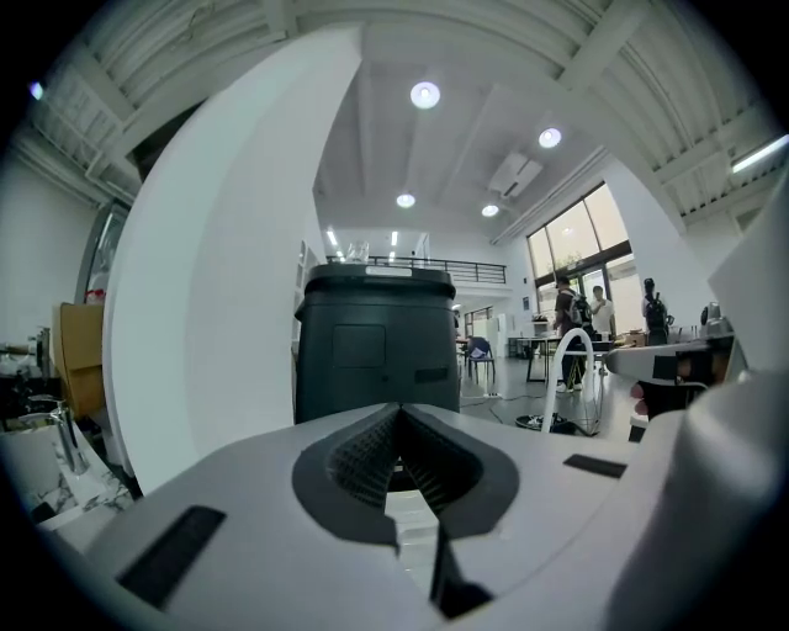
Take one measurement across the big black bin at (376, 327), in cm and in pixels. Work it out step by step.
True span ≈ 48.9 cm
Edge pixels: (300, 343), (454, 343)
Span in pixels = 454 − 300 = 154 px
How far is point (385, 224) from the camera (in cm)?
558.1
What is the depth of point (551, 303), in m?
4.74
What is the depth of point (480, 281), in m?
5.99
